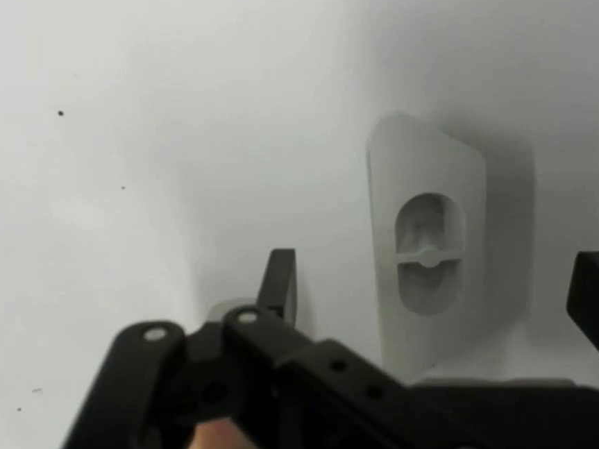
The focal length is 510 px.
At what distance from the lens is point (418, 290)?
16.4 cm

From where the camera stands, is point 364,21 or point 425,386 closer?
point 425,386

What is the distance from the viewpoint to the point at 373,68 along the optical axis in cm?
15.8

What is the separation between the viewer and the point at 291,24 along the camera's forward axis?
0.512 ft

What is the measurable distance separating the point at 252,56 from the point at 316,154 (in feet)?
0.12

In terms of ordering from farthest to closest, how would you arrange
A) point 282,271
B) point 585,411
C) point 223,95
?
point 223,95, point 282,271, point 585,411

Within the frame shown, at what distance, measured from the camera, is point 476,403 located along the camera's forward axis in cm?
8.7

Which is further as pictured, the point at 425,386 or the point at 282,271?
the point at 282,271

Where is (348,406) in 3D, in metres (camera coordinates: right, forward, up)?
(0.008, 0.080, -0.029)

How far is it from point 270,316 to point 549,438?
0.06 meters

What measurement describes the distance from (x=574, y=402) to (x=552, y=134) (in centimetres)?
9.9

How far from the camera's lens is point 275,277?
0.449 feet

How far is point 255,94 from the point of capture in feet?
0.54

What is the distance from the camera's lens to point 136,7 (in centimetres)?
15.9

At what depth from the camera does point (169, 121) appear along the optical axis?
0.17 metres

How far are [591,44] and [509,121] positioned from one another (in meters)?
0.03

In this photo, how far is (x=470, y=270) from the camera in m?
0.15

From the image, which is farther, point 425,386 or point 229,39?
point 229,39

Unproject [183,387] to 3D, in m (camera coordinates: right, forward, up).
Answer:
(-0.025, 0.110, -0.035)

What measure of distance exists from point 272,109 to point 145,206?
0.06 meters

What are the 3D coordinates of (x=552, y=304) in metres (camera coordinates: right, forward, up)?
(0.092, 0.179, -0.029)

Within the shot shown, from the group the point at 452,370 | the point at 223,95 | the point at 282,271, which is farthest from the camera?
the point at 452,370
